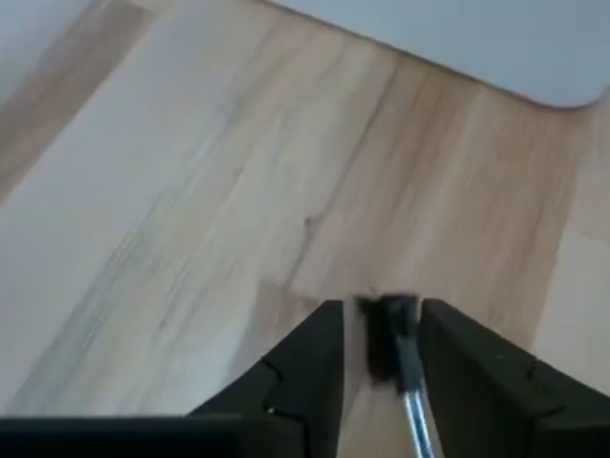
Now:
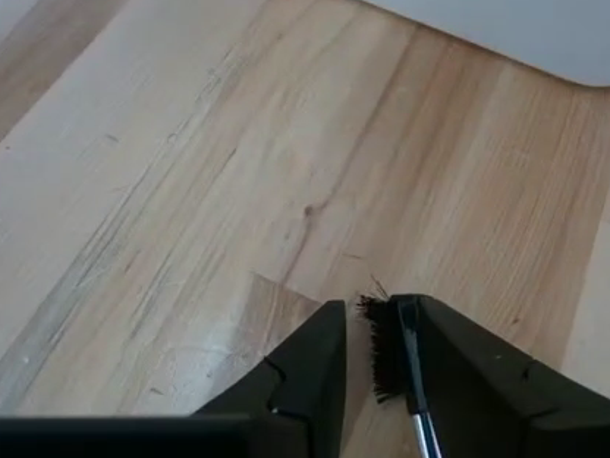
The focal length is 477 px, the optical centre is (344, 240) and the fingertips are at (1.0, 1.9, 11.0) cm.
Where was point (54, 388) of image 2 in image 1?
[90, 383]
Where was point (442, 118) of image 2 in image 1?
[424, 136]
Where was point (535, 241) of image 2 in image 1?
[508, 246]
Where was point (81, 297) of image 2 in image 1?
[108, 304]
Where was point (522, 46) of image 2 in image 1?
[494, 69]
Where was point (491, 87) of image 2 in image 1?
[469, 108]
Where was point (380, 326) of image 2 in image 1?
[372, 323]
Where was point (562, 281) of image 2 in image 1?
[531, 281]
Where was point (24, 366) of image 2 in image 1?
[61, 365]
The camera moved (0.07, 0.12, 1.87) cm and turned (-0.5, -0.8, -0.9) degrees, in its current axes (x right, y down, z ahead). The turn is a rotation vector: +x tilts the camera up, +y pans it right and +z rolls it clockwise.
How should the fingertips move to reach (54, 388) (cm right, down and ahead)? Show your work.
In image 1: (90, 383)
Lens distortion: small
Corrected for the turn = (90, 383) rotated by (0.5, 0.8, 0.9) degrees = (97, 374)
Parallax in x = 97 - 54 = 43 px
Pixels from centre = 97 - 344 = -247 px
Depth = (focal length * move right - pixels from centre * move ahead) / parallax = (477 * 0.07 - (-247) * 1.87) / 43 = (33.39 - (-461.89)) / 43 = 495.28 / 43 = 11.5 cm
Right of the camera = (x - centre x) * depth / focal length = (54 - 344) * 11.5 / 477 = -7.0 cm
Down from the camera = (y - centre y) * depth / focal length = (388 - 240) * 11.5 / 477 = 3.6 cm
From the fingertips = (right, down, depth) - fingertips = (-7.0, 3.6, 11.5) - (1.0, 1.9, 11.0) = (-8.0, 1.7, 0.5) cm
Would closing now pinch that exact spot? no
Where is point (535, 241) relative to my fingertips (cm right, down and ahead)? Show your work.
In image 1: (508, 246)
Lens distortion: small
Corrected for the turn = (508, 246) rotated by (0.5, 0.8, 0.9) degrees = (515, 244)
Parallax in x = 515 - 535 = -20 px
Pixels from centre = 515 - 344 = 171 px
Depth = (focal length * move right - pixels from centre * move ahead) / parallax = (477 * 0.07 - 171 * 1.87) / (-20) = (33.39 - 319.77) / (-20) = -286.38 / (-20) = 14.3 cm
Right of the camera = (x - centre x) * depth / focal length = (535 - 344) * 14.3 / 477 = 5.7 cm
Down from the camera = (y - centre y) * depth / focal length = (241 - 240) * 14.3 / 477 = 0.0 cm
From the fingertips = (right, down, depth) - fingertips = (5.7, 0.0, 14.3) - (1.0, 1.9, 11.0) = (4.7, -1.9, 3.3) cm
Would closing now pinch that exact spot? no
